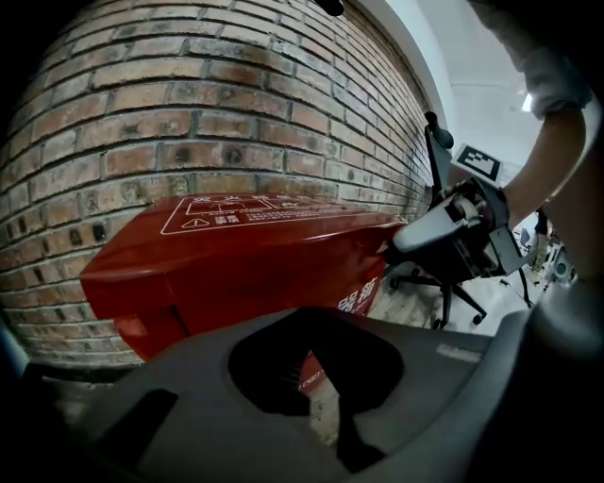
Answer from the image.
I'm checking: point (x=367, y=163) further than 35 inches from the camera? no
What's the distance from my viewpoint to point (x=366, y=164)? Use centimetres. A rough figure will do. I'd say 46 centimetres.
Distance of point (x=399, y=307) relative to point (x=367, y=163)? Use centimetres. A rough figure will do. That's roughly 77 centimetres.
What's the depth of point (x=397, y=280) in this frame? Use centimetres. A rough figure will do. 82 centimetres from the camera.
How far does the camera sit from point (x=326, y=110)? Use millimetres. Maybe 297 millimetres.
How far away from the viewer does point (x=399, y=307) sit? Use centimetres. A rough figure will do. It's 68 centimetres away.
